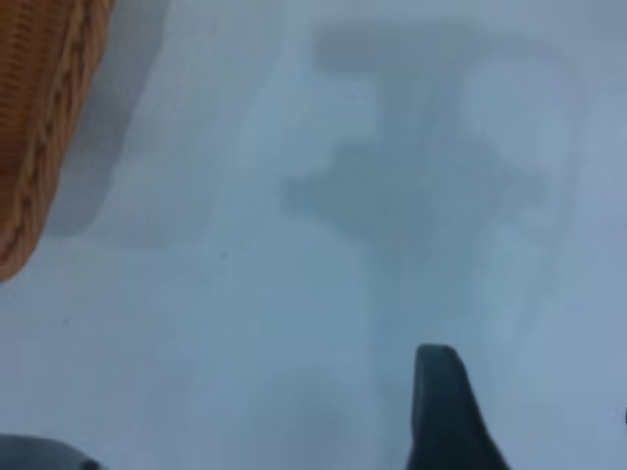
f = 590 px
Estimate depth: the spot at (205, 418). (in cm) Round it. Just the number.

40

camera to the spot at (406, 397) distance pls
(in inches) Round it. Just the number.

16

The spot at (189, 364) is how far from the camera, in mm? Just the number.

388

